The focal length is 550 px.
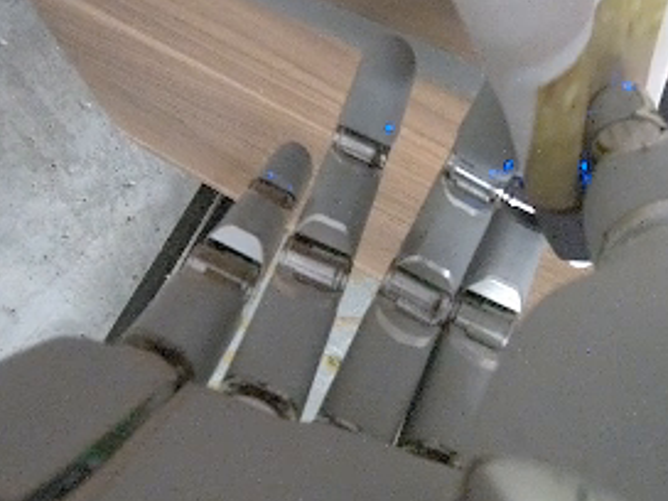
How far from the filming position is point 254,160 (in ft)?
1.46

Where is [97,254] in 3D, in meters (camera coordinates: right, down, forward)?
(-0.256, 0.007, 0.635)

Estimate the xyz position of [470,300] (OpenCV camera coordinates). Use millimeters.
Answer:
(32, 11, 122)

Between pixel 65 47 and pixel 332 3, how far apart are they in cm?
32.2

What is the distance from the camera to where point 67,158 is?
21.76 inches

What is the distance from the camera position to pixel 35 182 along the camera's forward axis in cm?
53.7

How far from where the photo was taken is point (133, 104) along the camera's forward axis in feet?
1.66

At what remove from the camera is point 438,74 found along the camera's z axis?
0.832ft

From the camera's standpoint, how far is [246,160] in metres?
0.46

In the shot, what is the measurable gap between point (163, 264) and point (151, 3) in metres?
0.26

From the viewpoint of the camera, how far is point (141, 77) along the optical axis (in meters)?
0.45

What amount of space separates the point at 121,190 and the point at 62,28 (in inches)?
7.38

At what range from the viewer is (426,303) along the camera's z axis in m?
0.12

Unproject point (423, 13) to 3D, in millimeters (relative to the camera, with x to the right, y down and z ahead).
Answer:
(39, -91, 234)

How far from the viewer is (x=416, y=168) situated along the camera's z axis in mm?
320
